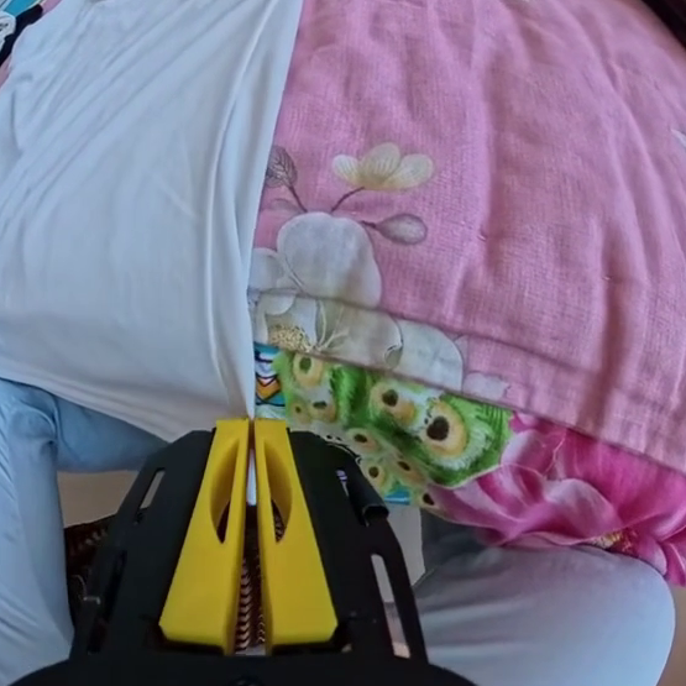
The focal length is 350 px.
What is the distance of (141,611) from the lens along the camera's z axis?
1.71 inches

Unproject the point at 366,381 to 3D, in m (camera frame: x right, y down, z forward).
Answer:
(0.012, 0.019, 0.176)

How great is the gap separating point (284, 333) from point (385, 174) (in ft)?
0.302

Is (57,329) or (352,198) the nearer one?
(352,198)

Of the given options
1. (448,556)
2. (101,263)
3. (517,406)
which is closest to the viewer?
(517,406)

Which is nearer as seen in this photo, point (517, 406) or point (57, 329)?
point (517, 406)

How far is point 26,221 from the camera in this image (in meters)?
0.214

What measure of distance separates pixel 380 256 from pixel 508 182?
75mm

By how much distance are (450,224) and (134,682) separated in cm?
18.3

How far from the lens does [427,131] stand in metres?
0.165

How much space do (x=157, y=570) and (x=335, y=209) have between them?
16.0cm

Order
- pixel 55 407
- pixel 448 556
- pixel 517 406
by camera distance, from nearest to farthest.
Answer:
1. pixel 517 406
2. pixel 448 556
3. pixel 55 407

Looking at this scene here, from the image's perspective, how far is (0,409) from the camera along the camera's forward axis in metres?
0.271

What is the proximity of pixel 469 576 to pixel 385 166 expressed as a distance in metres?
0.262

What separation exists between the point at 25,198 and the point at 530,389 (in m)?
0.402

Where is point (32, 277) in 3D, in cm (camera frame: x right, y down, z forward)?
(-24.2, -6.9, 20.9)

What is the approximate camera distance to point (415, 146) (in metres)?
0.164

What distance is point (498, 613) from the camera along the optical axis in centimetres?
16.7

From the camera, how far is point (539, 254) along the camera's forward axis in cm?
14.8

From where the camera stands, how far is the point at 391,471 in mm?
218

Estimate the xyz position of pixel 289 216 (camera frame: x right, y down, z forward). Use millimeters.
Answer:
(-24, -63, 170)

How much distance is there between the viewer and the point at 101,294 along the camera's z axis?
0.194 m

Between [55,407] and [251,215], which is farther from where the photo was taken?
[55,407]
